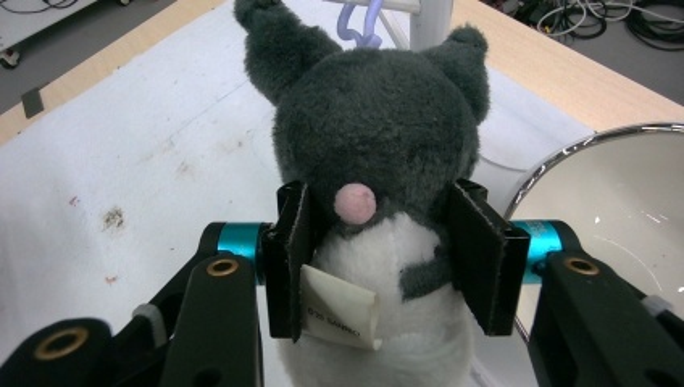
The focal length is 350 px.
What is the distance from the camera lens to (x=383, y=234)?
0.270 ft

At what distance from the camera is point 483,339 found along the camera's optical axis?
0.674 ft

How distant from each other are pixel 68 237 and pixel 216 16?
279 millimetres

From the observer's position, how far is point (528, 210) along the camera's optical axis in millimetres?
181

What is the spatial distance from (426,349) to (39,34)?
2.14 metres

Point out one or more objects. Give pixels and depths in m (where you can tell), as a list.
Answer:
- purple hook [368,23]
- white bowl [613,194]: 0.183 m
- dark grey plush toy [379,121]: 0.081 m

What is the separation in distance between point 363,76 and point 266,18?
0.04 meters

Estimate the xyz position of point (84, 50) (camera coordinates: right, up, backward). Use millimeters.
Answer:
(-1071, 594, -1451)

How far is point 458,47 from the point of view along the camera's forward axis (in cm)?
10.3

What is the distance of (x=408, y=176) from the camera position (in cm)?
8.4

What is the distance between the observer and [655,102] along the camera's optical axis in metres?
0.28

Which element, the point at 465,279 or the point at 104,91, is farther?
the point at 104,91

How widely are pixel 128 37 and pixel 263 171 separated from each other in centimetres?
30.8

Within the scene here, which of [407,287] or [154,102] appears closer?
[407,287]

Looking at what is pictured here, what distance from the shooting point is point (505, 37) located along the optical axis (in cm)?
34.0

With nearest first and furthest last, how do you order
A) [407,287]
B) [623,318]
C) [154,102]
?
[623,318] → [407,287] → [154,102]

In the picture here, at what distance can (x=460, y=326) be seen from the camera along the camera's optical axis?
0.09 metres

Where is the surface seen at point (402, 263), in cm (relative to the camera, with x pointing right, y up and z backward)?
(1.4, -1.6, -8.2)
